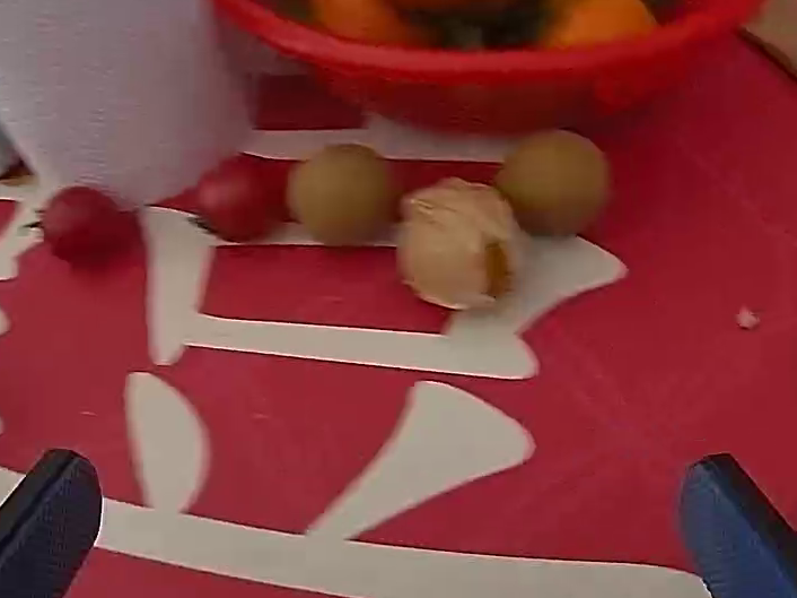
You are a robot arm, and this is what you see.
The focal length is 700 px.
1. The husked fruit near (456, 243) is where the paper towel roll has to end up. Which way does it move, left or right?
right
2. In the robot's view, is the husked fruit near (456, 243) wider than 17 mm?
yes
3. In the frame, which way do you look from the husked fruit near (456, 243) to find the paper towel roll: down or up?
up
